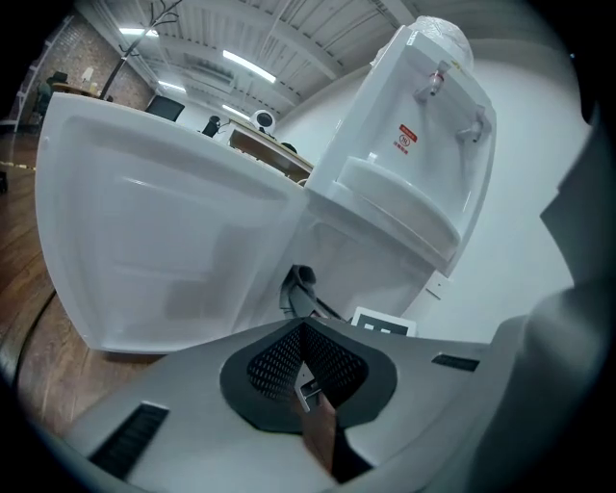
red label in view:
true
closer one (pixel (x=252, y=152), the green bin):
green bin not visible
